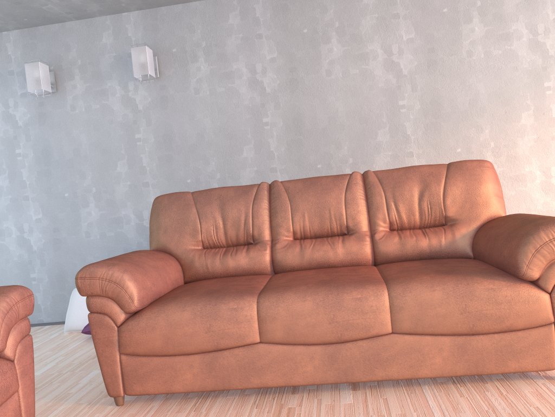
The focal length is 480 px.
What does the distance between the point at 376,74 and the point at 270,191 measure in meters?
1.46

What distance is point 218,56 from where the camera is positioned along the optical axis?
3.80 metres

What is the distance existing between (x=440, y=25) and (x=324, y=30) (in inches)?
34.1

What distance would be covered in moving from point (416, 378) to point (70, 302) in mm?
2816

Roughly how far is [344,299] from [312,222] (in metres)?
0.77

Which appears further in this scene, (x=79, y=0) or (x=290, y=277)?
(x=79, y=0)

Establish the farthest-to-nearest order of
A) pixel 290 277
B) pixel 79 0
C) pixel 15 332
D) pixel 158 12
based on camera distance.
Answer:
pixel 158 12
pixel 79 0
pixel 290 277
pixel 15 332

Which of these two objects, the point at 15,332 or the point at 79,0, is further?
the point at 79,0

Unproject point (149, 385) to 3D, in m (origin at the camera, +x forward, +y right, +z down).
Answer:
(2.13, -0.56, 0.78)

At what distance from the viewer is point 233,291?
221cm

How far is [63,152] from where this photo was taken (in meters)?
3.98

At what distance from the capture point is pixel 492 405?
1.81m

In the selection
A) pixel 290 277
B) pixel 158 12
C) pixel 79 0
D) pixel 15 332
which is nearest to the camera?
pixel 15 332

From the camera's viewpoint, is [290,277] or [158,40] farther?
[158,40]

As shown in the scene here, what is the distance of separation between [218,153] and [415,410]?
2.54 metres

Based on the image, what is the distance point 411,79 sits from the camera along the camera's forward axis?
3639 mm

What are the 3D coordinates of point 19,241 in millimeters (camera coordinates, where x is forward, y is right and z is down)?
(4051, -2172, 276)

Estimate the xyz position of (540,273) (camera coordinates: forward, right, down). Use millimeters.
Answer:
(1927, 1055, 262)

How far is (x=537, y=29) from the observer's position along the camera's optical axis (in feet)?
11.6

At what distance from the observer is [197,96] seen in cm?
383

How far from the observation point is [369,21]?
3.66 metres

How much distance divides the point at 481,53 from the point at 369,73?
826 mm

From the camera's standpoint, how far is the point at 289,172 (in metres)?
3.77
